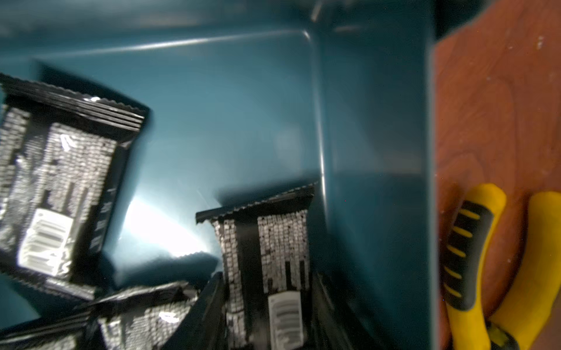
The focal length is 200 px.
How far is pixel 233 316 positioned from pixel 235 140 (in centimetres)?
7.0

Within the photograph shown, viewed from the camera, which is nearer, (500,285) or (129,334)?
(129,334)

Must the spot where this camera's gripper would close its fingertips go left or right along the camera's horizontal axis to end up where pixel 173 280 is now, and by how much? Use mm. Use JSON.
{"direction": "left", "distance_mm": 51}

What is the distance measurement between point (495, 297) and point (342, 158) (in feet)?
0.385

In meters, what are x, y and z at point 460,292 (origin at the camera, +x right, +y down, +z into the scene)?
(0.092, 0.055, 0.097)

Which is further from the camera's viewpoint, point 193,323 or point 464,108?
point 464,108

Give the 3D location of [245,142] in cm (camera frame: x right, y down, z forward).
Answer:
(-1.4, -1.4, 9.4)

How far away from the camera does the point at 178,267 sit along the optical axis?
98mm

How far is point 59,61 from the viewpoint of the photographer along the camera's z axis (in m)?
0.087

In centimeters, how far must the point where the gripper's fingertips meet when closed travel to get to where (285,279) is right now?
1.8

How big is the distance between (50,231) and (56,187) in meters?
0.018

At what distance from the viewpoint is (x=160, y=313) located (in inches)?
3.37

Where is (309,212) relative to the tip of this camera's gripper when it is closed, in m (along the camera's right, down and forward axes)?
(0.016, -0.033, 0.001)

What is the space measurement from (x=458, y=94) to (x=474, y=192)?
0.154 feet

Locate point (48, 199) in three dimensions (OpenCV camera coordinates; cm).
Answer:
(-9.3, 1.0, 8.1)

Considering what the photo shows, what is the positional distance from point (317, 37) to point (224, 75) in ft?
0.152

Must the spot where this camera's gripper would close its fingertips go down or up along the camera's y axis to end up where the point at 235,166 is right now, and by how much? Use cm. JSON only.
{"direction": "up", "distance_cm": 5.4}

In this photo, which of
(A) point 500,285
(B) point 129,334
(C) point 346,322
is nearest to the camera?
(C) point 346,322

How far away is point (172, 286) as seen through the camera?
94 mm

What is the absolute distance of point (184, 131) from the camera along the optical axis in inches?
3.65

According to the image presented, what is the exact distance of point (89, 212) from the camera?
0.084m

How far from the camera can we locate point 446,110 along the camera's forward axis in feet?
0.326

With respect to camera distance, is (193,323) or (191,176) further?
(191,176)

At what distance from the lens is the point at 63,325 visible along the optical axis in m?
0.084

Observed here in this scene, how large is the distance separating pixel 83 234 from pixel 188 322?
59 millimetres

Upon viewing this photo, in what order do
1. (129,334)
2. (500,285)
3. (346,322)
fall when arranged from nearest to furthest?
(346,322), (129,334), (500,285)

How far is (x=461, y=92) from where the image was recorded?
9.9cm
